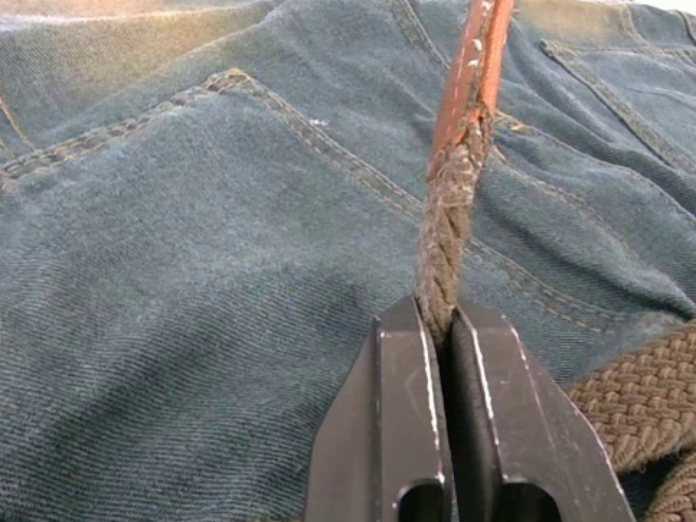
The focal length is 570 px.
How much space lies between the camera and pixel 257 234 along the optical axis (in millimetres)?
165

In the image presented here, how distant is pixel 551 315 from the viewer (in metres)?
0.165

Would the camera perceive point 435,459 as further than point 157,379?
No

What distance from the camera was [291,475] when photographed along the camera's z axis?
4.46 inches

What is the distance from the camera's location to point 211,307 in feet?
0.464

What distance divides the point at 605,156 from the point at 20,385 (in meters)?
0.217

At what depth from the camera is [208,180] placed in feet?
0.580

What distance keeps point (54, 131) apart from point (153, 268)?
7.0 centimetres

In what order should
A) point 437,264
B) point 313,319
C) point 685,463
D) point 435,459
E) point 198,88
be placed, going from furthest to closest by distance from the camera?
point 198,88
point 313,319
point 685,463
point 437,264
point 435,459

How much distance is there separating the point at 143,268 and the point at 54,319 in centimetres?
2.4

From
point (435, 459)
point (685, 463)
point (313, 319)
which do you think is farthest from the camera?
point (313, 319)

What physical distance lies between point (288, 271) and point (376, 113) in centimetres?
9.4

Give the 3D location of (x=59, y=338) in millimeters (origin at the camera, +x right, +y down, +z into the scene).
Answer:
(-63, 17, 128)

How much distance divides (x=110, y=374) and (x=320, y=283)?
5.7cm

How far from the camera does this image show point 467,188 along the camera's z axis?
0.087m

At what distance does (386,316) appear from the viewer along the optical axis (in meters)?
0.082

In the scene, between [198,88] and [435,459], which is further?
[198,88]

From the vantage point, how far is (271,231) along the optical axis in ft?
0.548

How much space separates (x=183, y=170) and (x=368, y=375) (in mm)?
125

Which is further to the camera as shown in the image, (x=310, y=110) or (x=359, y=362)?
(x=310, y=110)

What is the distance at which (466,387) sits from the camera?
0.233 feet

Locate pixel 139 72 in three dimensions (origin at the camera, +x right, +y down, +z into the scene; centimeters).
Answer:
(-7.6, -6.9, 21.5)

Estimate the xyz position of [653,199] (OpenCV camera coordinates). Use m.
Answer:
(0.113, -0.023, 0.202)
